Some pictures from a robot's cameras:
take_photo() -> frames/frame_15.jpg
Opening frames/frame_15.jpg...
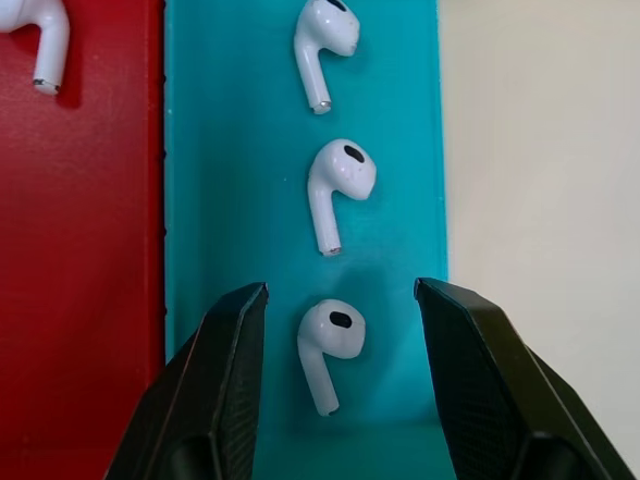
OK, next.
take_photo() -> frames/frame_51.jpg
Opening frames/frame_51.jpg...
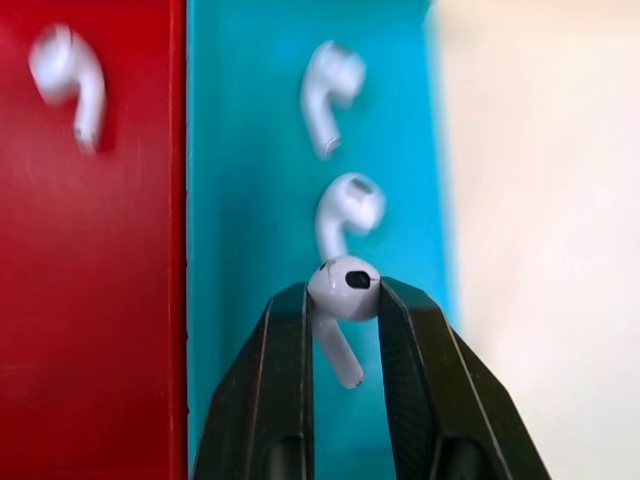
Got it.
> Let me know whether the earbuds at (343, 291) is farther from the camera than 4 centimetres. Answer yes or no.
Yes.
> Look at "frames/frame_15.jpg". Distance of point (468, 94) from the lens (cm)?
From the lens, point (468, 94) is about 14.5 centimetres away.
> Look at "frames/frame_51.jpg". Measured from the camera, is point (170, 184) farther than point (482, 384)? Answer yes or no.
Yes.
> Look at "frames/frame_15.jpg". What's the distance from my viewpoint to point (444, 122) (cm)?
The photo places point (444, 122) at a depth of 14.4 centimetres.
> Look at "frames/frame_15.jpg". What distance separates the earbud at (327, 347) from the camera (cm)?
The earbud at (327, 347) has a depth from the camera of 11.9 centimetres.
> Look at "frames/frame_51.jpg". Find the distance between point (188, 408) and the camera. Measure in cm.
Measured from the camera, point (188, 408) is 12.3 centimetres away.
